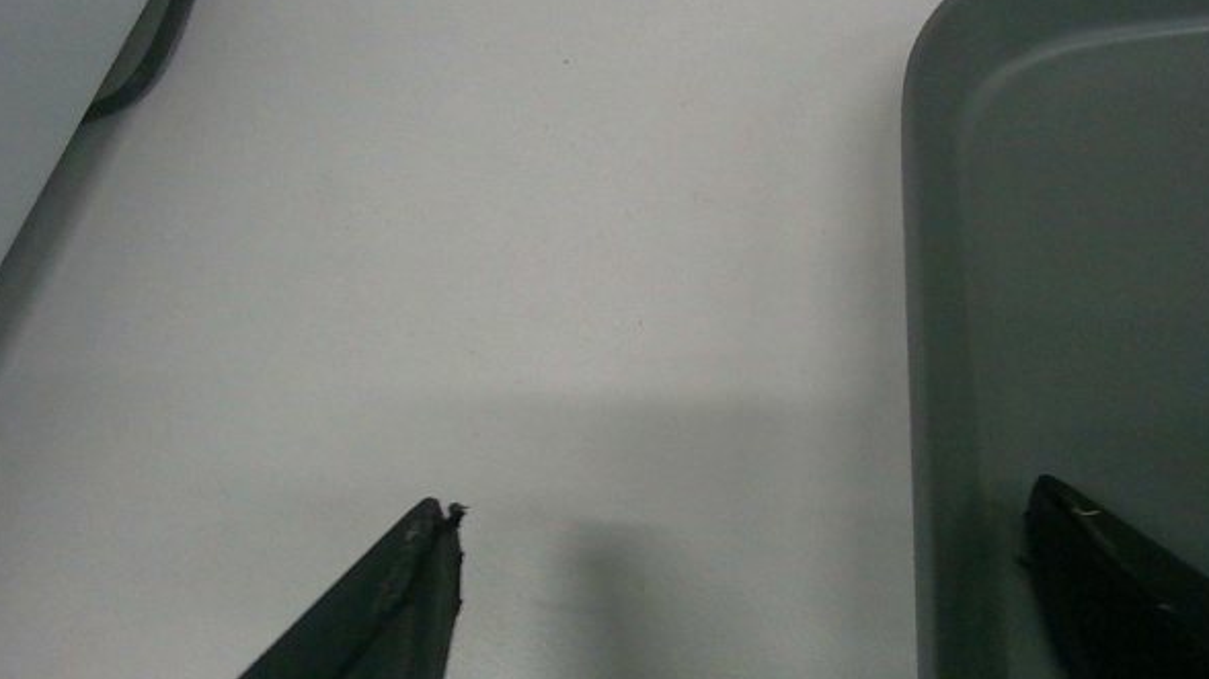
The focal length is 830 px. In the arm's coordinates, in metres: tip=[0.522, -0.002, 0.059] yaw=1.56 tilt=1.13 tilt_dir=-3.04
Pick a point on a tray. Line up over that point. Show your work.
Tray: at (1138, 236)
Going straight down, the gripper lands at: (751, 558)
Error right in the picture ≈ 0.061 m
Error up in the picture ≈ 0.040 m
Picture right, in the arm's axes = (cos(yaw), sin(yaw)) = (cos(1.56), sin(1.56)) = (0.011, 1.000)
Picture up, in the arm's axes = (-sin(yaw), cos(yaw)) = (-1.000, 0.011)
Move = error right * picture right + error up * picture up = 0.061 * (0.011, 1.000) + 0.040 * (-1.000, 0.011) = (-0.039, 0.061) m
Target = tip + move = (0.522, -0.002) + (-0.039, 0.061) = (0.483, 0.059) m
Length of the move = sqrt((-0.039)^2 + 0.061^2) = 0.072 m
Lined up before moving (within 0.02 m)? 0.072 >= 0.02, so no
